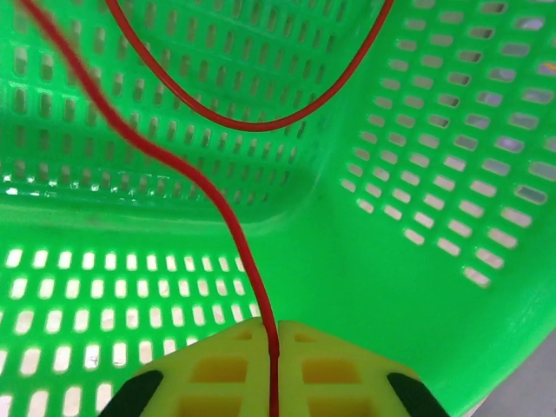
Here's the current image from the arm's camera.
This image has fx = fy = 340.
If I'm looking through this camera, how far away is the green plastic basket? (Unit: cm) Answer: ~12.8 cm
